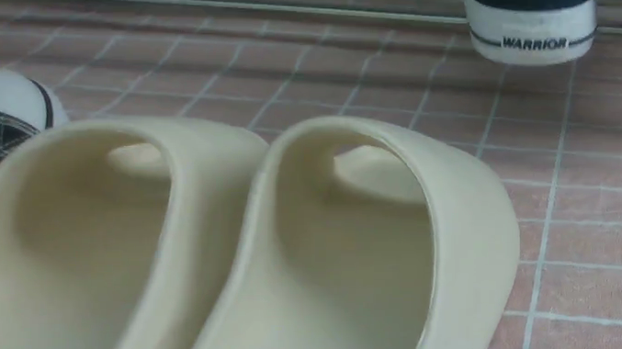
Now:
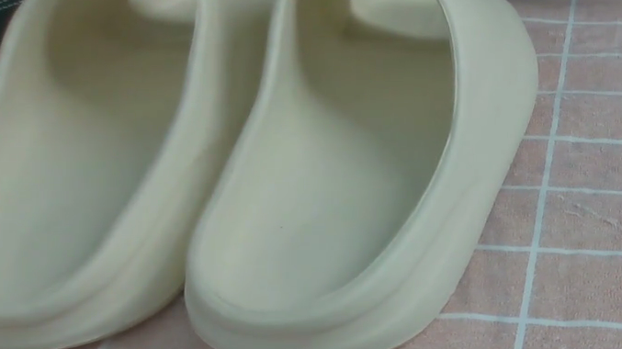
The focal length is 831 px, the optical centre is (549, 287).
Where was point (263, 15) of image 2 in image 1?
[241, 187]
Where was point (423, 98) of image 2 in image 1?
[401, 272]
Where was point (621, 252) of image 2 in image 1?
out of view
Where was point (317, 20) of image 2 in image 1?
[297, 195]
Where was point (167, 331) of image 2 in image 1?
out of view
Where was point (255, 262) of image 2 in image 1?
out of view
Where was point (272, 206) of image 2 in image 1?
out of view
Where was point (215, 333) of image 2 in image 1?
out of view
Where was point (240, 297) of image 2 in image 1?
out of view
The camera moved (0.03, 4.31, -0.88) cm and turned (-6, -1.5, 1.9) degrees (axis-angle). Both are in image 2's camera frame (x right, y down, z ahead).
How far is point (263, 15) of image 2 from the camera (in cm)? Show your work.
In image 1: (241, 187)
Lens distortion: small
With the camera's turn undone = (241, 187) rotated by (6, 1.5, -1.9) degrees = (256, 109)
Shift in y = 109 - 15 = 94 px
Pixels from centre = 109 - 287 = -178 px
Depth = (focal length * move down - pixels from centre * move ahead) / shift = (831 * 4.31 - (-178) * (-0.88)) / 94 = (3581.61 - 156.64) / 94 = 3424.97 / 94 = 36.4 cm
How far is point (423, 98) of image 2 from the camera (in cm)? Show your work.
In image 1: (401, 272)
Lens distortion: small
With the camera's turn undone = (401, 272) rotated by (6, 1.5, -1.9) degrees = (421, 189)
Shift in y = 189 - 98 = 91 px
Pixels from centre = 189 - 287 = -98 px
Depth = (focal length * move down - pixels from centre * move ahead) / shift = (831 * 4.31 - (-98) * (-0.88)) / 91 = (3581.61 - 86.24) / 91 = 3495.37 / 91 = 38.4 cm
